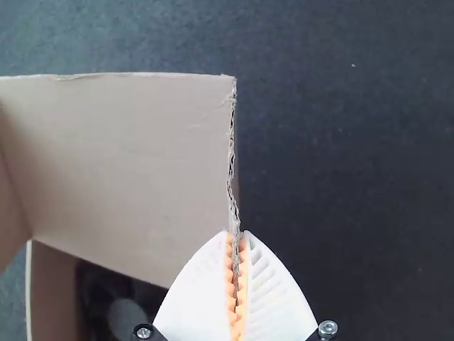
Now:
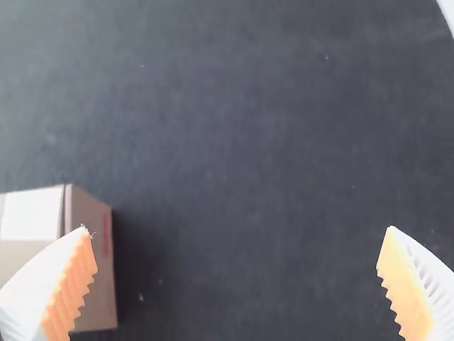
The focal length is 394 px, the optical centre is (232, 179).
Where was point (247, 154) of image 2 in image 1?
out of view
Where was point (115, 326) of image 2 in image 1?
out of view
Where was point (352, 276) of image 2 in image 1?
out of view
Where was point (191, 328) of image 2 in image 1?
out of view
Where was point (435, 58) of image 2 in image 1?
out of view
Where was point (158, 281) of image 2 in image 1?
out of view
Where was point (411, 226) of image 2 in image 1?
out of view
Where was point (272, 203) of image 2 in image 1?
out of view
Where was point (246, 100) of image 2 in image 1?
out of view
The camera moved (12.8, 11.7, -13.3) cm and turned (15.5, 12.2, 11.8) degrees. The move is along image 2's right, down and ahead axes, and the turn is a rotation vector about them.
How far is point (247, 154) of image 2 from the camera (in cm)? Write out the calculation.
Same point in image 1: out of view, so can't triangulate
Depth by eye ~ 39.2 cm
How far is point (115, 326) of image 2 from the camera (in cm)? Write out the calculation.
Same point in image 1: out of view, so can't triangulate
Depth by eye ~ 34.8 cm
